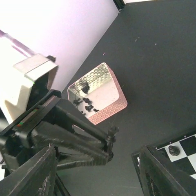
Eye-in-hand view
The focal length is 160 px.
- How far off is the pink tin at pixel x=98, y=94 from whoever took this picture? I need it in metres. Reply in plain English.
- Roughly 0.551 m from the viewpoint.
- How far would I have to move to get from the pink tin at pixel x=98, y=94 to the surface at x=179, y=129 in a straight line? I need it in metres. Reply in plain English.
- It's about 0.275 m.
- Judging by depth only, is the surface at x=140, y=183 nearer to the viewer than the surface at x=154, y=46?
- Yes.
